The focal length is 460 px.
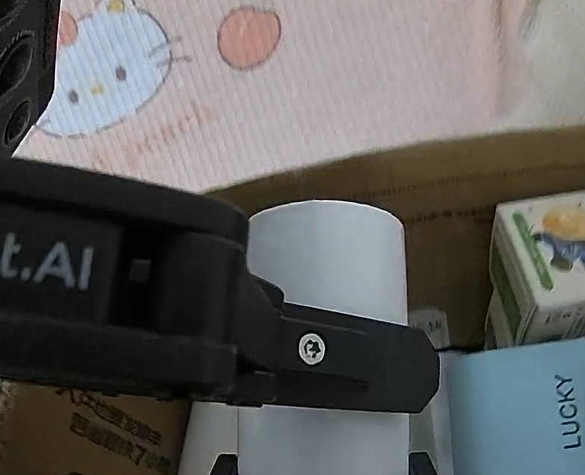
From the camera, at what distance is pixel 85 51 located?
0.42 m

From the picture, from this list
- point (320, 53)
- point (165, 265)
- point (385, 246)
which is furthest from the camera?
point (320, 53)

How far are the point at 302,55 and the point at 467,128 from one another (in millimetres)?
172

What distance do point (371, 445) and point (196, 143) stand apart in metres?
0.42

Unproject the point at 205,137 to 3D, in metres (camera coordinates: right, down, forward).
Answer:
(-0.090, -0.106, 0.466)

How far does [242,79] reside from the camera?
0.44 metres

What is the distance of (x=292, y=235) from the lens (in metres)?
0.10

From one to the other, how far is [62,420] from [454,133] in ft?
1.32

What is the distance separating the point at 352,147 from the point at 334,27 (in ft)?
0.40

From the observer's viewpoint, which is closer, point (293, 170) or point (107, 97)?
point (293, 170)

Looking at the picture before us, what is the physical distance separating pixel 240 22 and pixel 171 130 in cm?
13.2

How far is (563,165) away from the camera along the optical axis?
15.9 cm

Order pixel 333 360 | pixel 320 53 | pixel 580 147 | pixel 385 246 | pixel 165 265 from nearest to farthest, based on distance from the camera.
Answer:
pixel 165 265
pixel 333 360
pixel 385 246
pixel 580 147
pixel 320 53

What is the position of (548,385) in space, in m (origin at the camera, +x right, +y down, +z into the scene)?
(0.084, 0.045, 0.128)

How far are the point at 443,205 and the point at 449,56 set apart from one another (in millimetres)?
293

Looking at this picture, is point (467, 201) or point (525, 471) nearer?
point (525, 471)

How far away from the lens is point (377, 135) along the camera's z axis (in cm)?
44.3

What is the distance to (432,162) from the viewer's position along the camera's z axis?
166mm

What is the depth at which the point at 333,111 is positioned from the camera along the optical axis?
444mm

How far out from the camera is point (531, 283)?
13.8cm

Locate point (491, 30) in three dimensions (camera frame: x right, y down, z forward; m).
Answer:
(0.168, -0.194, 0.353)

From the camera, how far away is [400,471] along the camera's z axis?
0.308ft

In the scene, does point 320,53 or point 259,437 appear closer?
point 259,437
